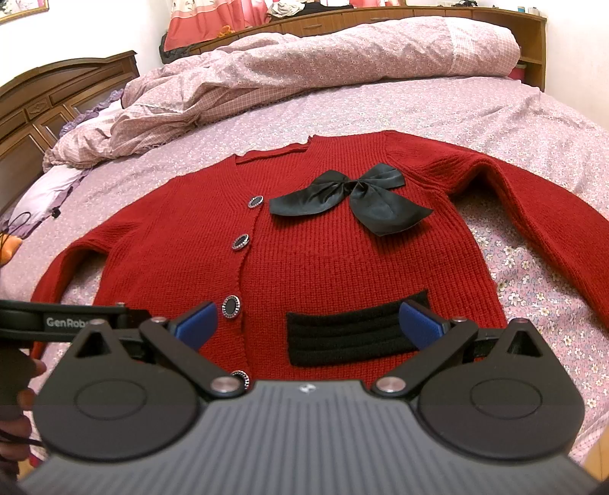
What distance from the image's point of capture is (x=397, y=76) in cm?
67.4

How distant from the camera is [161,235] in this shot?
1.105 feet

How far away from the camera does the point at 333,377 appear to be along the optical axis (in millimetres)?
196

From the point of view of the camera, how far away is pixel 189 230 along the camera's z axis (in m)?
0.329

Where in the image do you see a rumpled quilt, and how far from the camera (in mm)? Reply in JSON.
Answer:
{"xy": [305, 64], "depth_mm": 658}

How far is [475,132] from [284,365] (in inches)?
16.73

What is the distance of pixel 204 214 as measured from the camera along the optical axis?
0.354 m

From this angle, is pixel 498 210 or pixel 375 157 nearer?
pixel 498 210

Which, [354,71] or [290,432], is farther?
[354,71]

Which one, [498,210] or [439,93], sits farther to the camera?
[439,93]

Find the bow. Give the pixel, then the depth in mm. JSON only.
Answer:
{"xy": [354, 198], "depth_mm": 299}

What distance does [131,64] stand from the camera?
62.54 inches

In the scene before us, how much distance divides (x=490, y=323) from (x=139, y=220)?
0.453m

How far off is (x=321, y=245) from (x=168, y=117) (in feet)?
2.255

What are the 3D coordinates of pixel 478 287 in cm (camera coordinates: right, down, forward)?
(13.1, 3.9, 18.8)

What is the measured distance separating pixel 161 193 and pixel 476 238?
449 millimetres

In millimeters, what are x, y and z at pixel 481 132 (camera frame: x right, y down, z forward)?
(280, -169, 376)

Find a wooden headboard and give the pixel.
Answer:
(57, 99)

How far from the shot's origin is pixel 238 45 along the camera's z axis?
40.77 inches

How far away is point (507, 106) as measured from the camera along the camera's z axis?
43.5 cm
